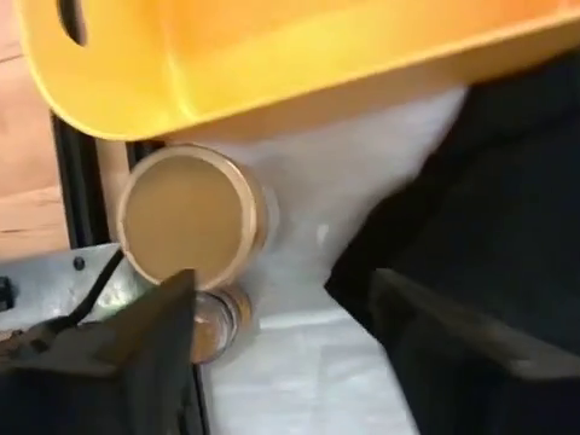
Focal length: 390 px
Hit the tan-topped spice jar at (192, 227) from its left side, as seen in the image: would it move toward the picture's middle?

yes

After rotating the image 180 degrees, would the smaller jar at (224, 323) be shown higher than the tan-topped spice jar at (192, 227)?

yes

